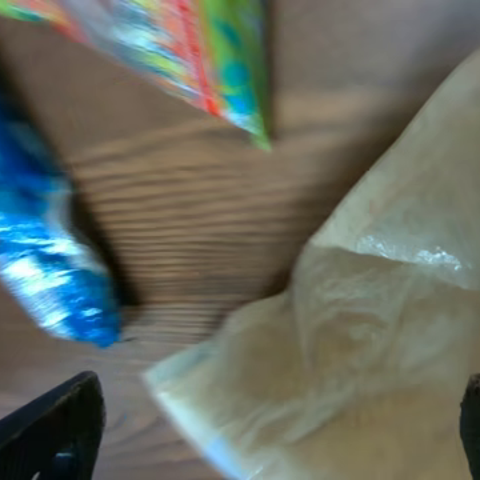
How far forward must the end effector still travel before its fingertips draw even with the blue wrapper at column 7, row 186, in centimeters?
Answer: About 12.6 centimeters, forward only.
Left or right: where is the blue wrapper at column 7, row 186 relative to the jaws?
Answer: Easy: left.
